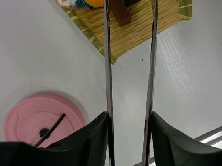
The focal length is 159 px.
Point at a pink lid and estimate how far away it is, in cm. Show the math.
Pixel: (41, 121)
Opposite edges: (5, 138), (73, 103)
Span in pixels = √((73 − 5)² + (138 − 103)²) = 76 px
Physical span ≈ 11.6 cm
Distance = focal length × physical span / span in pixels = 159 × 11.6 / 76 = 24.3 cm
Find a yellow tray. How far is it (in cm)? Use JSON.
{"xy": [134, 34], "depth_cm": 21.4}
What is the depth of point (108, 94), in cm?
25.6
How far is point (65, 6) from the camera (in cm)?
18.7
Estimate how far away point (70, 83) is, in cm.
24.8
